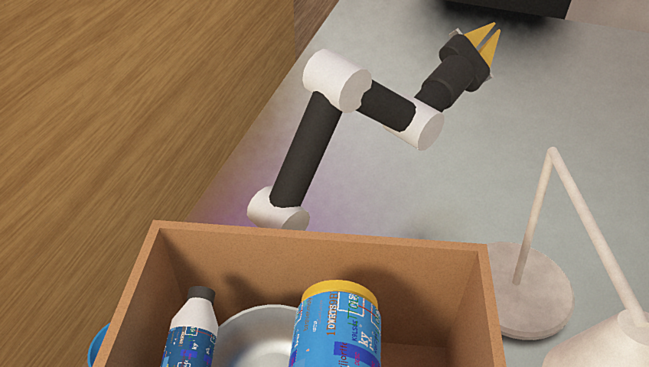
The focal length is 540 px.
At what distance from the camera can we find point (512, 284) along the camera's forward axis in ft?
2.63

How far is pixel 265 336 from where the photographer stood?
62.9 centimetres

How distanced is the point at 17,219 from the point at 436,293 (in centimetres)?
61.3

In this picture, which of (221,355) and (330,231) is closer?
(221,355)

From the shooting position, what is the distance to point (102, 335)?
2.409 ft

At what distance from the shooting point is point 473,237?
0.89 metres

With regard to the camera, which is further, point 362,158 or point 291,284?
point 362,158

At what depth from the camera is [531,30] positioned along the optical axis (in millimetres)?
1371

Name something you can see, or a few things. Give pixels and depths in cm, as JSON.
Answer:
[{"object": "bottle", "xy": [193, 332], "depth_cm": 55.3}, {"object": "jar", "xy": [337, 327], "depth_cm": 50.7}]

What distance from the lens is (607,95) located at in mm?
1176

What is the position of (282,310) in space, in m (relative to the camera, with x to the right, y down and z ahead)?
(-0.048, 0.146, 0.615)

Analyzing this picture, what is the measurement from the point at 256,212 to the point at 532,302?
422mm

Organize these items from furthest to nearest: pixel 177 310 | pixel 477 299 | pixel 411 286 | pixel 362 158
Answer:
pixel 362 158, pixel 177 310, pixel 411 286, pixel 477 299

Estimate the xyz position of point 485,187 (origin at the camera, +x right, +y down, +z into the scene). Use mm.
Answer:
(291, 8, 971)

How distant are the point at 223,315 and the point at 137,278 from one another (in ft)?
0.66

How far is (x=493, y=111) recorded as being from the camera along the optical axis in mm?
1132

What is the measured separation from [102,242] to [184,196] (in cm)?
29.0

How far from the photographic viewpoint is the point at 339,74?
61.4cm
